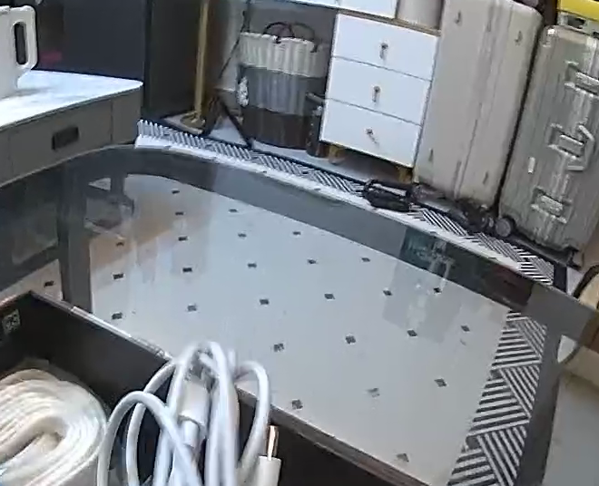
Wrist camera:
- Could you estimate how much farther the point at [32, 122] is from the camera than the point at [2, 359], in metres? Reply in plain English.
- by 0.83 meters
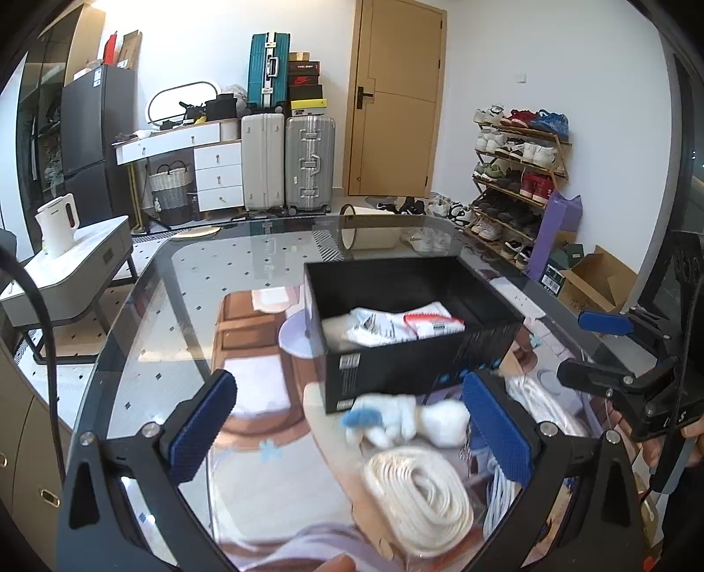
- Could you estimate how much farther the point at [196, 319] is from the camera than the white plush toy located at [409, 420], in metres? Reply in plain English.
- by 0.12 meters
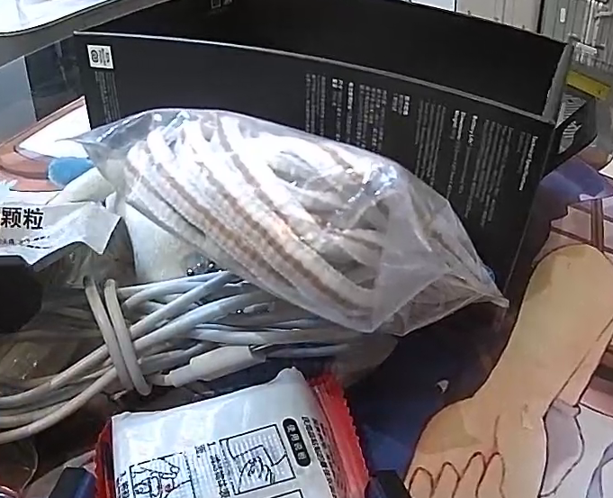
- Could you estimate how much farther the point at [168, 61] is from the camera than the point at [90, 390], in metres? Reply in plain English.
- by 0.06 meters
